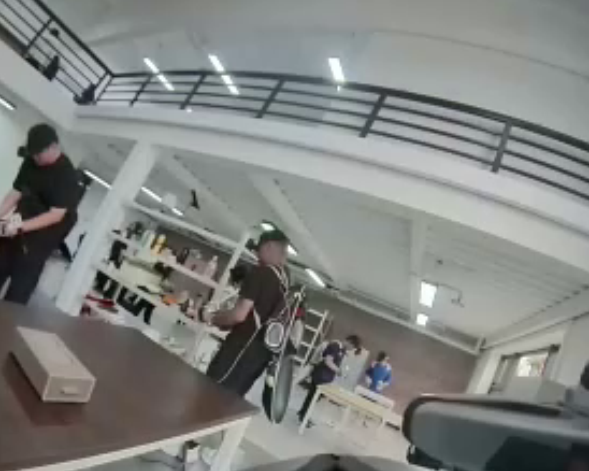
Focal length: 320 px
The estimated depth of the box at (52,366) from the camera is 60.1 cm.
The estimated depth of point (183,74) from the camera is 459.1 cm.
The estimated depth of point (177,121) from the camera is 369.6 cm.
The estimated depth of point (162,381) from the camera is 102.4 cm.
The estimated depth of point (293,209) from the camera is 457.0 cm.
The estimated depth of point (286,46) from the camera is 593.4 cm.
